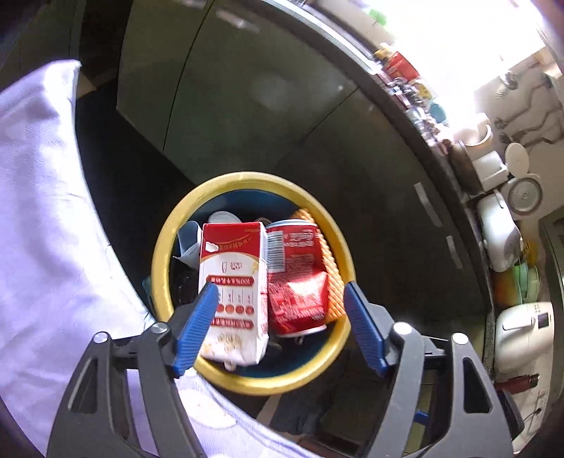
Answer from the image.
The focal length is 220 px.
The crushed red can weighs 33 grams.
(1) Guess how far the can seen at <294, 278> is from the lens. In centimeters, please. Leave out the unit.
Solution: 19.9
(2) I need to know which of the carton seen at <233, 268> and the point seen at <333, 278> is farther from the camera.
Solution: point seen at <333, 278>
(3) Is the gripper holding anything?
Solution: No, the gripper is open and there is nothing held between its fingers.
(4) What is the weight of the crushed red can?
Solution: 33 grams
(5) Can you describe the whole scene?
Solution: A robot gripper with blue-tipped fingers is above a round bin with a yellow rim, which holds a red and white carton, a crushed red can and other rubbish. The bin stands on a dark floor in what looks like a kitchen, with dark cabinets and a cluttered counter to the right. A pale cloth-covered surface is on the left.
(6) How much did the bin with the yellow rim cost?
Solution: The photo can't tell me that.
